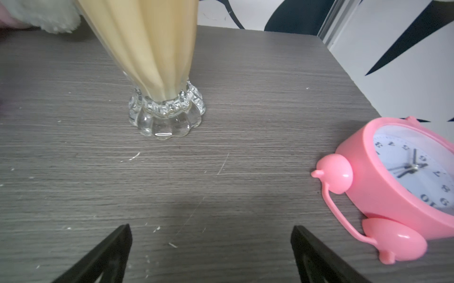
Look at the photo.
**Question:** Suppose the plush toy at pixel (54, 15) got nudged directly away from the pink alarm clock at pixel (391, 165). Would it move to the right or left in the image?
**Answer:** left

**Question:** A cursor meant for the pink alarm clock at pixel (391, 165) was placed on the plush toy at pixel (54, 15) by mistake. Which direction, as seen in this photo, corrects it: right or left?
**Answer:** right

